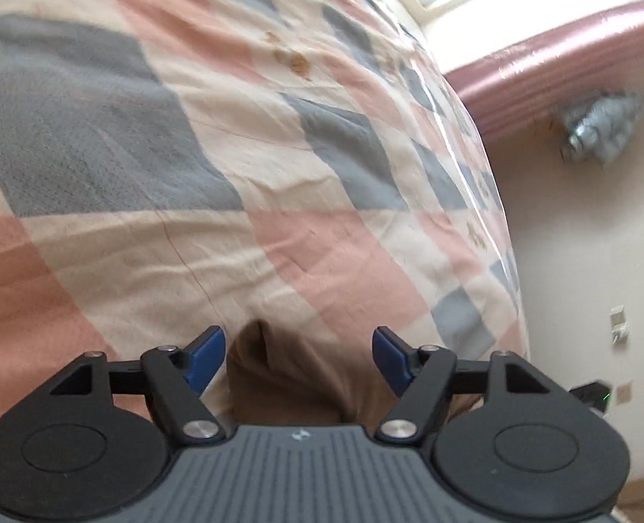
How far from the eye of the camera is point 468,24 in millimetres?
1740

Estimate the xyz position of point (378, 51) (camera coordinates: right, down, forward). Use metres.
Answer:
(0.112, -0.396, 0.551)

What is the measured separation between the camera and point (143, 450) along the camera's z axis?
1.98 inches

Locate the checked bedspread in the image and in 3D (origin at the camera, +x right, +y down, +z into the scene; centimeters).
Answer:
(180,152), at (-8.7, -6.7, 18.9)

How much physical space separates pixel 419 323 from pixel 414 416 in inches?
11.79

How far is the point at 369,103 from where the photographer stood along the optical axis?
0.425 metres

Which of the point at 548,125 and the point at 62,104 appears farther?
the point at 548,125

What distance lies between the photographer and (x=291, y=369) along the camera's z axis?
0.705ft

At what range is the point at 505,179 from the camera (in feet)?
6.661

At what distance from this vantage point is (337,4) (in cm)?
48.0

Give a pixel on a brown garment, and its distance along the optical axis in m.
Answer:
(293,370), 0.216 m

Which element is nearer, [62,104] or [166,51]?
[62,104]

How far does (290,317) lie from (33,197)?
17.6 cm

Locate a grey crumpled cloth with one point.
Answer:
(602, 125)

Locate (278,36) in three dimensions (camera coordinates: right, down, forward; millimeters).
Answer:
(-45, -250, 317)

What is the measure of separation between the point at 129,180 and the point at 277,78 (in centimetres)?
19.9

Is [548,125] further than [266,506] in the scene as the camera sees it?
Yes

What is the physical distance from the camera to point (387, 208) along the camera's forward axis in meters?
0.385

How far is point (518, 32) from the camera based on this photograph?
142.4 centimetres

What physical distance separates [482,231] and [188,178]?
0.642m
